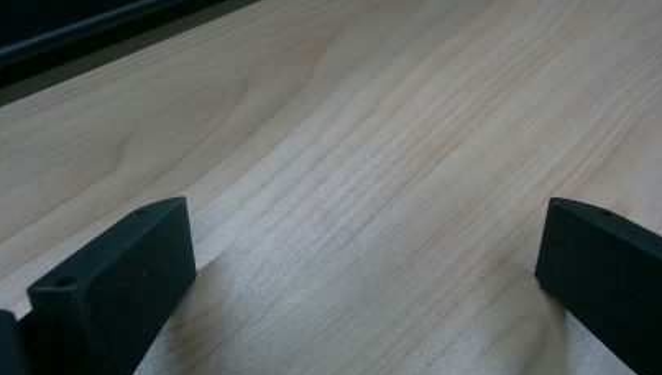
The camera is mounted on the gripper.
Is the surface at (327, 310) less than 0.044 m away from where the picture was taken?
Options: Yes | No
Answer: No
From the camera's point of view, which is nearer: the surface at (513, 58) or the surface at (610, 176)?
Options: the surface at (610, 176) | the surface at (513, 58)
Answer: the surface at (610, 176)
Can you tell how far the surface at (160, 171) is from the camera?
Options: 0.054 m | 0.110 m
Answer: 0.110 m
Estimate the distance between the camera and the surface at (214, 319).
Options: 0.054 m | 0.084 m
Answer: 0.084 m
